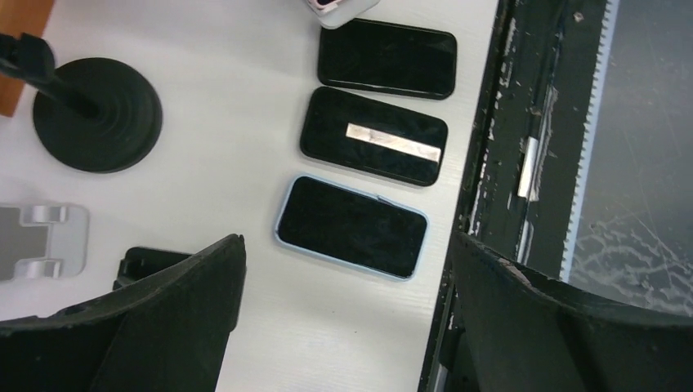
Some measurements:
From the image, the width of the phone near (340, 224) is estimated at 74 millimeters.
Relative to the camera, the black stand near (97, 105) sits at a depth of 328 millimeters.
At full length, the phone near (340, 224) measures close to 146 millimeters.
